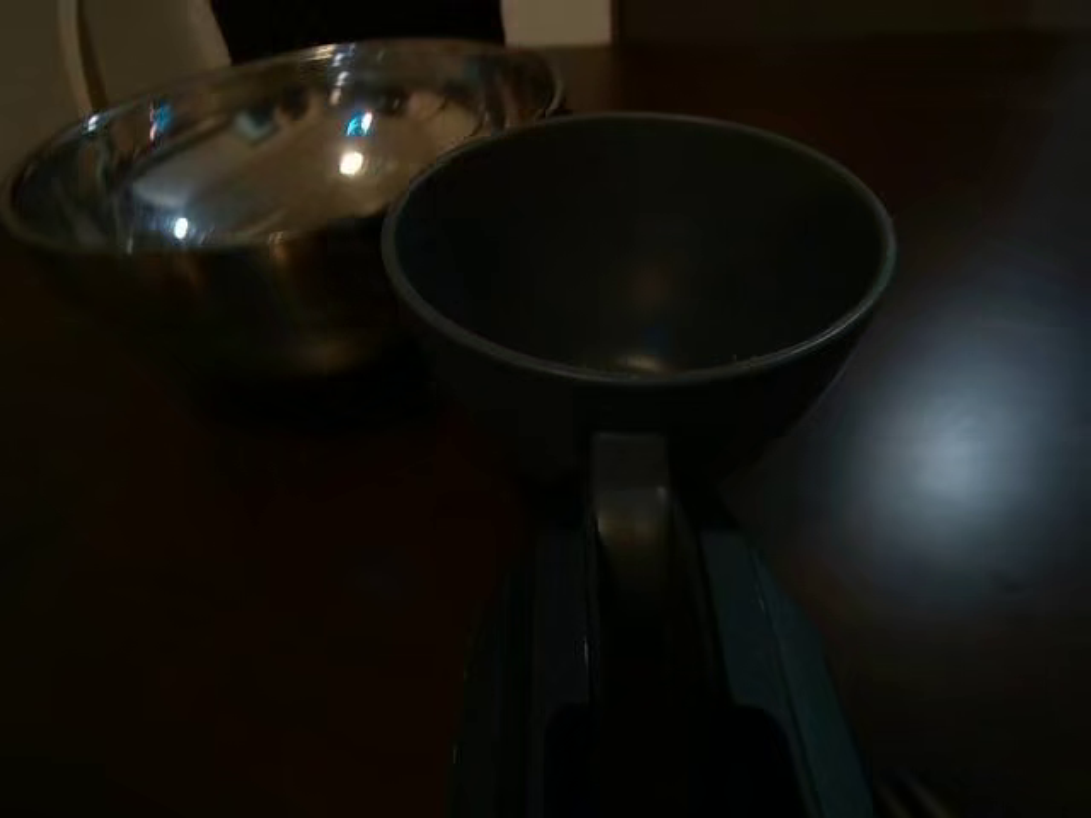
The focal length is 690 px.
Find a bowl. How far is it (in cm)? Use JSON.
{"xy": [640, 256], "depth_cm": 18.2}
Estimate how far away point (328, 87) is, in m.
0.28
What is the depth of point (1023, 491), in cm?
18.1
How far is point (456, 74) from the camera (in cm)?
27.9
